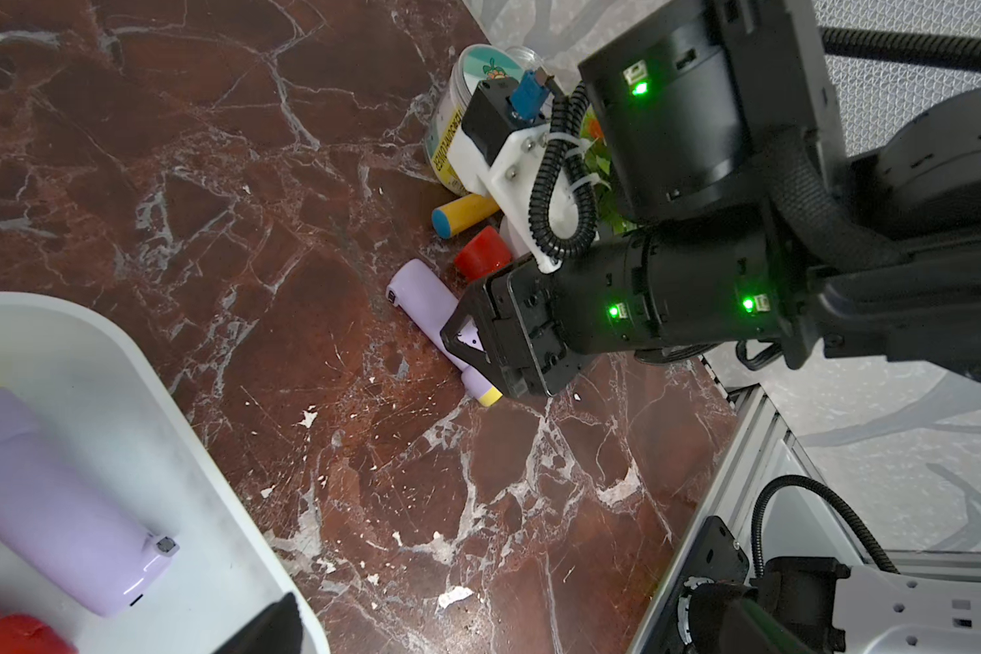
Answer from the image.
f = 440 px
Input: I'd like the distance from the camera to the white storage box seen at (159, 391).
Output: About 20.9 cm from the camera.
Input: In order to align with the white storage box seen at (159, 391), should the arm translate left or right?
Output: The white storage box seen at (159, 391)? left.
